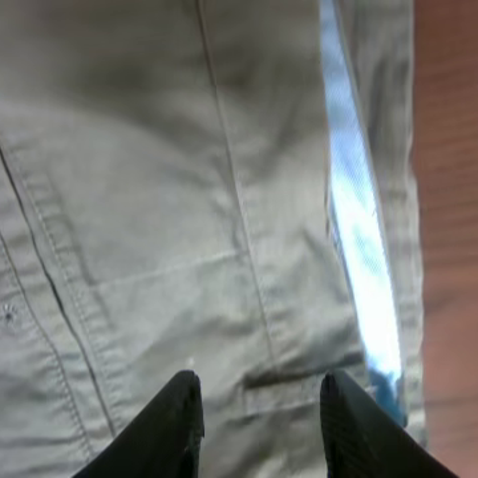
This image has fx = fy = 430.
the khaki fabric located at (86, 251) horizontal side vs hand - Left.
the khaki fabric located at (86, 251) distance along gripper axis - 0.087 metres.
